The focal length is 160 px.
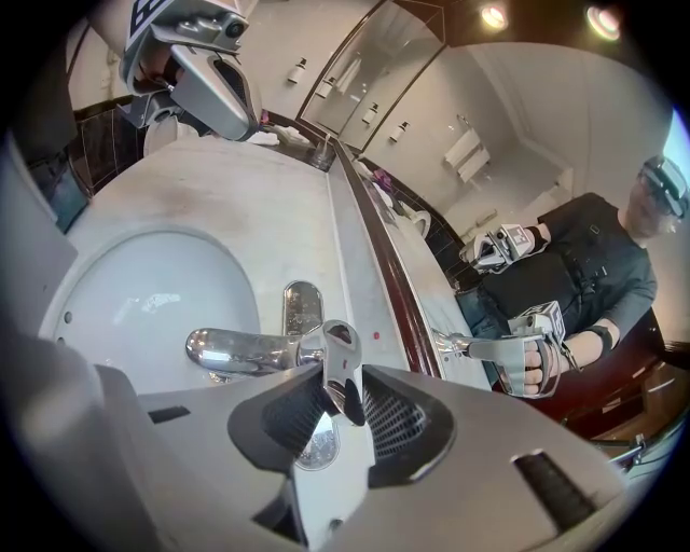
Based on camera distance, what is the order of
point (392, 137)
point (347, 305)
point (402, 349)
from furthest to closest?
1. point (392, 137)
2. point (347, 305)
3. point (402, 349)

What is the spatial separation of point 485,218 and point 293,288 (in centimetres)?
180.3

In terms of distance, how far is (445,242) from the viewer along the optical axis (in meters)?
1.583

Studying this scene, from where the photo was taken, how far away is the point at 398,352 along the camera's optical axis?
191mm

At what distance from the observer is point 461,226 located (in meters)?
1.435

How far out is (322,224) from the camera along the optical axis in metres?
0.416

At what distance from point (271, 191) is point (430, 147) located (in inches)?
54.53

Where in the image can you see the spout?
(225,347)

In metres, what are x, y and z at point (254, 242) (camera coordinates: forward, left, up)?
(0.279, 0.172, 0.070)

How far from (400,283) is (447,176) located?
1656 millimetres

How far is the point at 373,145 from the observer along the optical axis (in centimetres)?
103.8

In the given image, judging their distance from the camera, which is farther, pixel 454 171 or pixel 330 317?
pixel 454 171

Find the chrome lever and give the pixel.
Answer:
(341, 367)

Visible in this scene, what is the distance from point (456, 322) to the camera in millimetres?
533

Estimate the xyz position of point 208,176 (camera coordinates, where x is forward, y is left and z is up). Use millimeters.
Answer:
(300, 352, 264)

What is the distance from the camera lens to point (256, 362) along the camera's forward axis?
12.2 cm

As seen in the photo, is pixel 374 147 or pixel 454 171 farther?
pixel 454 171

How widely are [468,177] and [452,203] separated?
13.43 inches

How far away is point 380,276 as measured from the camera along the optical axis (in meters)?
0.248
